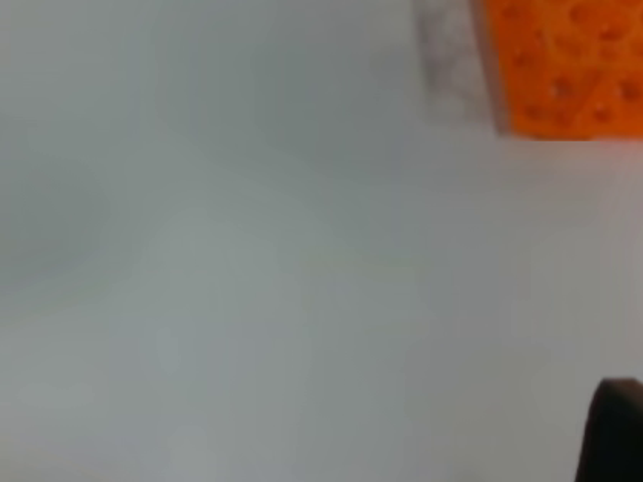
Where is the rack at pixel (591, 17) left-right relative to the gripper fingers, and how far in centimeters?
18.4 to the right

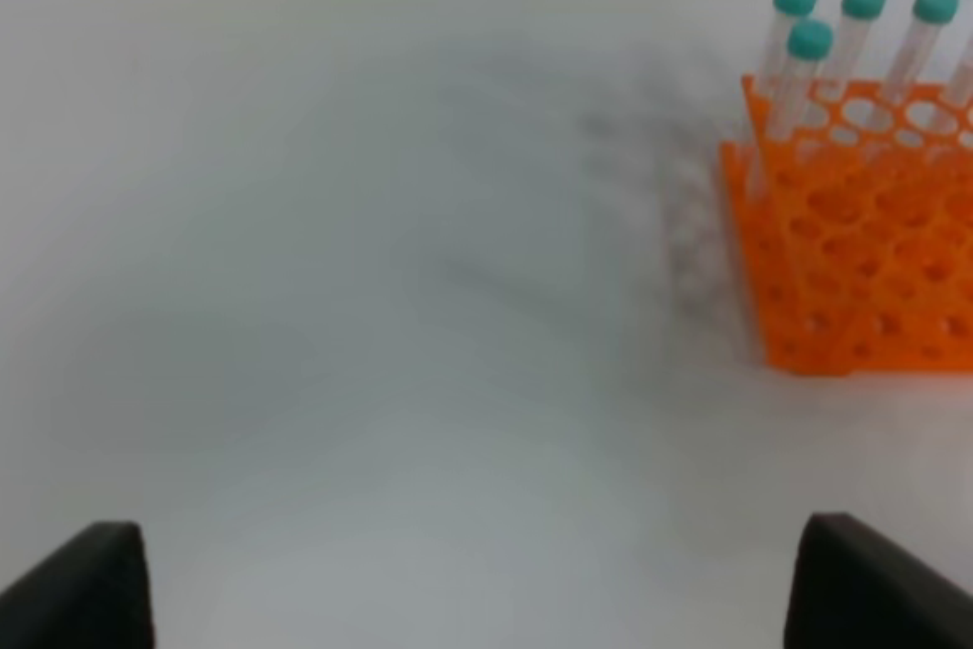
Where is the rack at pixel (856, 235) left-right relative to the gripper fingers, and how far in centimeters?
20.5 to the right

